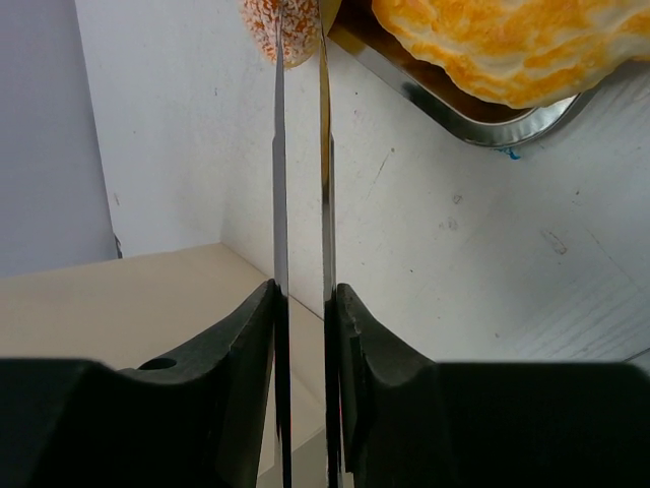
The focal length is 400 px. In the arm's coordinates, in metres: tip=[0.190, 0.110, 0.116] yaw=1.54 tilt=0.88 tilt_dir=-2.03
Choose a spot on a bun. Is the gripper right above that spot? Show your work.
Bun: pixel (513, 53)
Where the gripper would land: (466, 209)
Error right in the image ≈ 0.027 m
Error up in the image ≈ 0.080 m
Image right, in the arm's axes = (cos(yaw), sin(yaw)) = (cos(1.54), sin(1.54)) = (0.031, 1.000)
Image up, in the arm's axes = (-sin(yaw), cos(yaw)) = (-1.000, 0.031)
Move = error right × image right + error up × image up = 0.027 × (0.031, 1.000) + 0.080 × (-1.000, 0.031) = (-0.079, 0.029) m
New position = tip + move = (0.190, 0.110) + (-0.079, 0.029) = (0.111, 0.139) m
Distance to move = √((-0.079)² + 0.029²) = 0.084 m
Lined up (within 0.02 m)? 0.084 ≥ 0.02, so no
